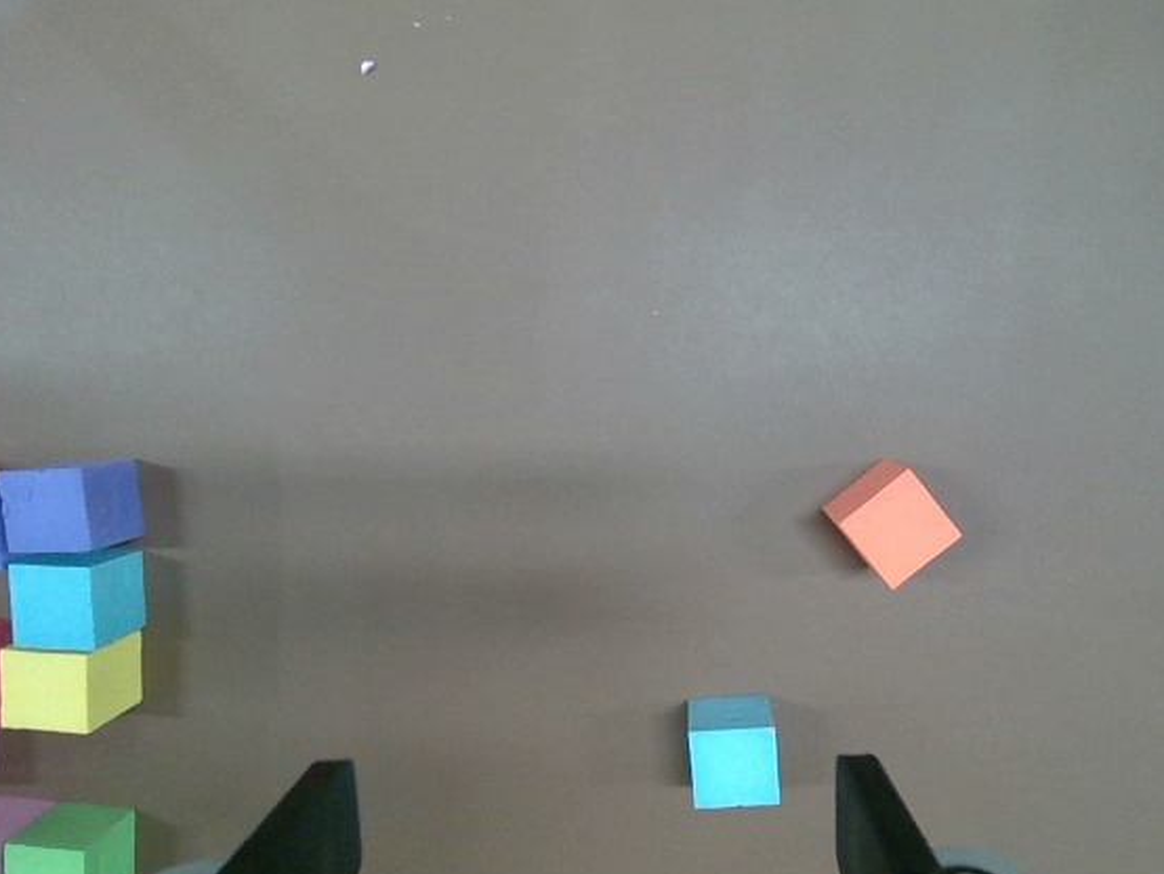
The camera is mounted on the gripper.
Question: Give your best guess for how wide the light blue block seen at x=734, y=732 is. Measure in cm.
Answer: ~6.1 cm.

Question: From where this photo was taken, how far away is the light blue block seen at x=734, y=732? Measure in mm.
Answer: ~571 mm.

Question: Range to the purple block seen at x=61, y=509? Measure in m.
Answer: ~0.557 m.

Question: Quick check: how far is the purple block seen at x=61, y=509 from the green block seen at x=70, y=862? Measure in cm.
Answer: ~26.9 cm.

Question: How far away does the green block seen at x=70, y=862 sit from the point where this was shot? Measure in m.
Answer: ~0.599 m.

